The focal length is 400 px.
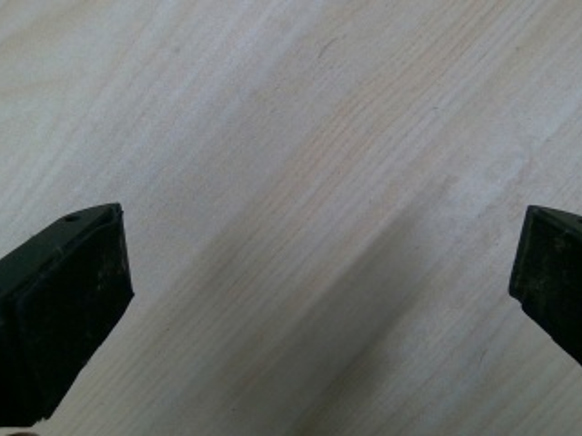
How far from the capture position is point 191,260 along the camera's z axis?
0.426 feet

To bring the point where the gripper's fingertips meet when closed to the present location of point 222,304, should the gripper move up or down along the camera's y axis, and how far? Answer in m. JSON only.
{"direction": "down", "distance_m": 0.021}

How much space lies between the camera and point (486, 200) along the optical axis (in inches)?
5.12

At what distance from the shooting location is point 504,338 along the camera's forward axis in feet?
0.42

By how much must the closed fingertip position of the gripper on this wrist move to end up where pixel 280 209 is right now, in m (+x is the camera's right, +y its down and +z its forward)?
(-0.013, -0.010, 0.017)

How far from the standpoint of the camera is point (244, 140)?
0.13m

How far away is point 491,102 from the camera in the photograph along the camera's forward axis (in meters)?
0.13

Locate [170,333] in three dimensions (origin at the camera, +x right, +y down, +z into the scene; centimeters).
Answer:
(-4.0, 3.8, 12.9)

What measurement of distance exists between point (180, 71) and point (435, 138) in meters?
0.09

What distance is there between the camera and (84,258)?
0.07 meters

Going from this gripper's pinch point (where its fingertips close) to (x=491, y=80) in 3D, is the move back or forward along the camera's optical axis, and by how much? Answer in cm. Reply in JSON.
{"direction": "forward", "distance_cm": 1.8}

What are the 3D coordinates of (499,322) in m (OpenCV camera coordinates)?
(0.069, 0.035, 0.129)

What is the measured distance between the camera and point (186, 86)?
131mm

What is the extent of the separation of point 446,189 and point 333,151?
0.04m

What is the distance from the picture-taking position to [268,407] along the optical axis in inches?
5.06

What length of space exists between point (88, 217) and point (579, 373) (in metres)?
0.15

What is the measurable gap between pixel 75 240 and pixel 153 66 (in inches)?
3.14

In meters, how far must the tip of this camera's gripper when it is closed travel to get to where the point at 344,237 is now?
0.02

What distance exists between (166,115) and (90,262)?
0.07 metres

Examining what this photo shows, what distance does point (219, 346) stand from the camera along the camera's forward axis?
0.13m

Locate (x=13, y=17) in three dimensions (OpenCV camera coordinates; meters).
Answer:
(-0.093, -0.067, 0.132)

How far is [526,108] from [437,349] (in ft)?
0.28
